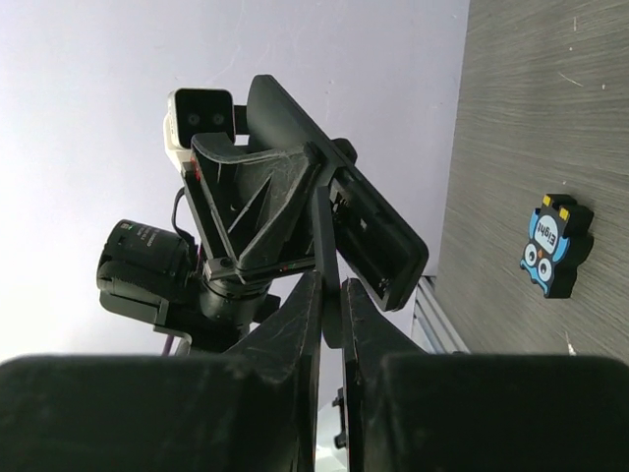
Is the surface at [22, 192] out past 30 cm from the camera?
Yes

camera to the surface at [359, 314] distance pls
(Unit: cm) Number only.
10.4

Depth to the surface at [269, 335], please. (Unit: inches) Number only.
3.6

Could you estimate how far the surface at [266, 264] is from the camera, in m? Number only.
0.232

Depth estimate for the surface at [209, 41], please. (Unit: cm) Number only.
60.3

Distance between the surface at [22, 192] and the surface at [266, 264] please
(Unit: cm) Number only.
60.0

